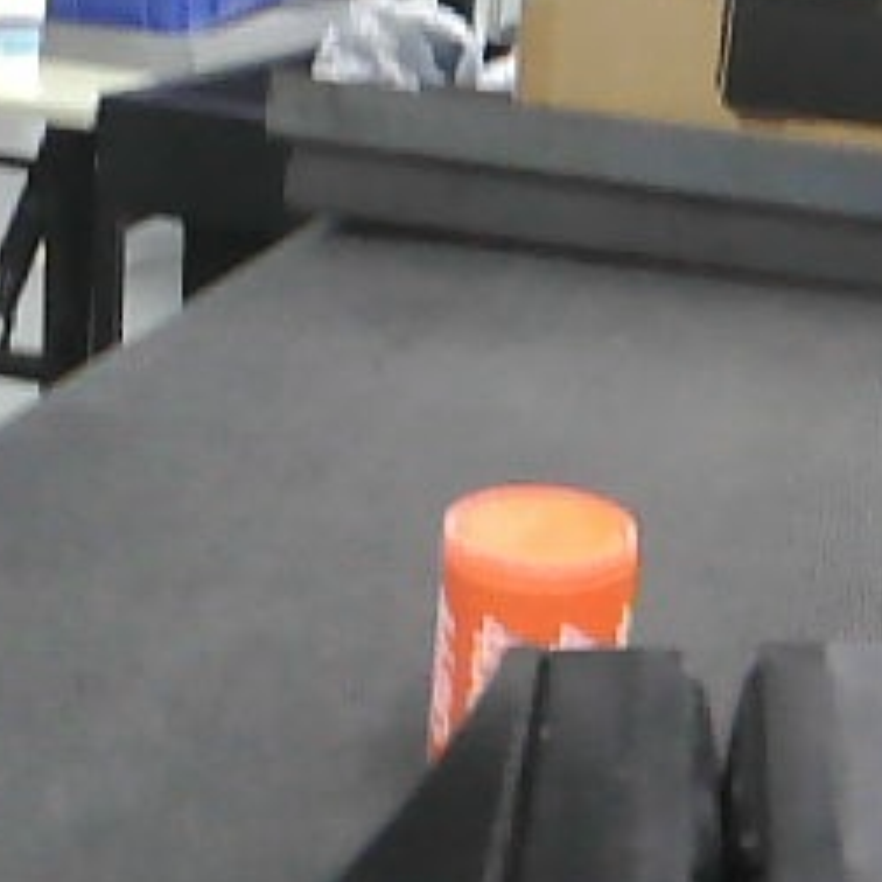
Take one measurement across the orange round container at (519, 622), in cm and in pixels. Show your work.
Actual size ~ 4.2 cm
Endpoints: (440, 617), (625, 630)
Size in the image = sqrt((625 - 440)**2 + (630 - 617)**2) = 185 px
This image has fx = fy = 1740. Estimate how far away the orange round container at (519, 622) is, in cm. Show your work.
Distance = focal length * actual size / size in the image = 1740 * 4.2 / 185 = 39.5 cm
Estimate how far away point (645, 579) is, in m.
0.574
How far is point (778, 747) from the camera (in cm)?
9.8
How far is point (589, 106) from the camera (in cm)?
95.8
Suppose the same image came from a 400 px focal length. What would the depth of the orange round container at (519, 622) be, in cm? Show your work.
Distance = focal length * actual size / size in the image = 400 * 4.2 / 185 = 9.1 cm
